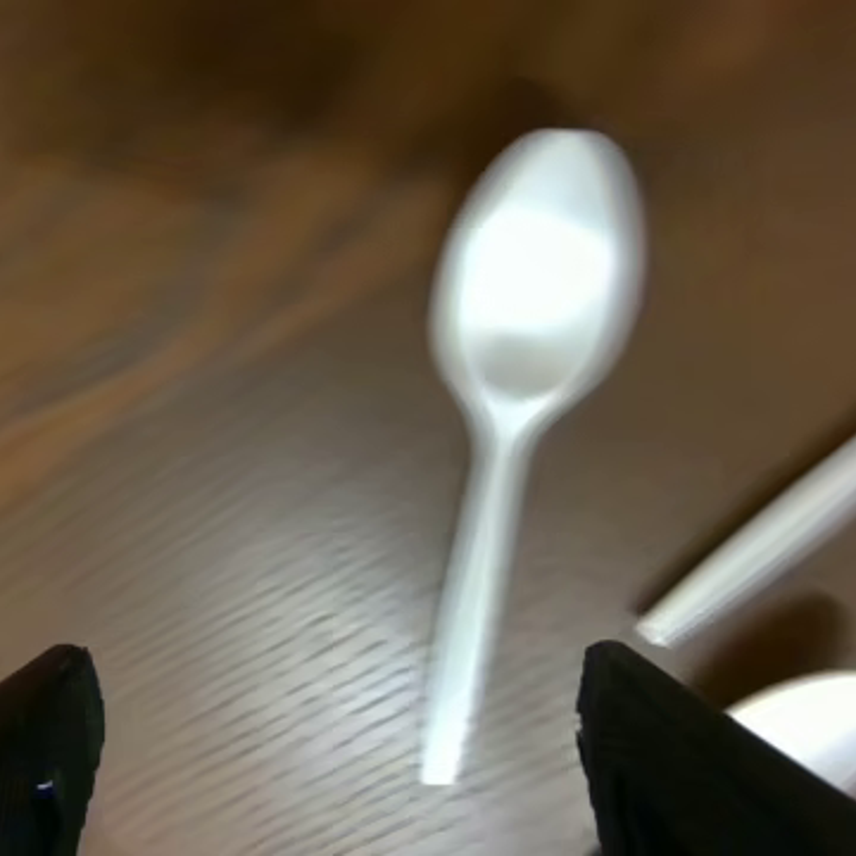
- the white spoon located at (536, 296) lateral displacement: Right 0.047 m
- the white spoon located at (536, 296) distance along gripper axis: 0.098 m
